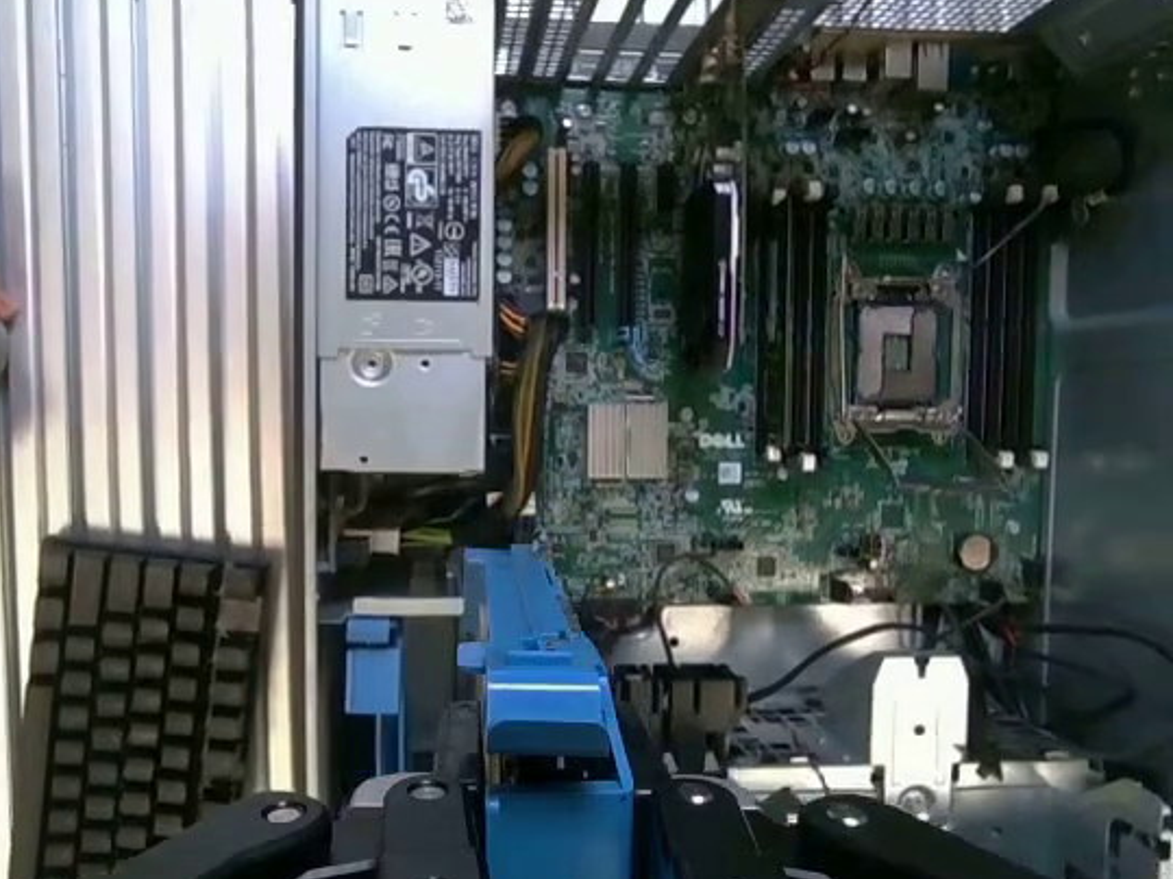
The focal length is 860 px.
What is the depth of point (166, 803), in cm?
46.7
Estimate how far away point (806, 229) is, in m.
0.472
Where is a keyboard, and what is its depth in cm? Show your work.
Location: (140, 719)
Edges: (24, 720), (249, 746)
Apparent size = sqrt((249 - 24)^2 + (746 - 720)^2) = 226 px
Actual size: about 12.1 cm
Distance from the camera = focal length * actual size / apparent size = 860 * 12.1 / 226 = 46.0 cm
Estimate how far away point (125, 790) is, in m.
0.466
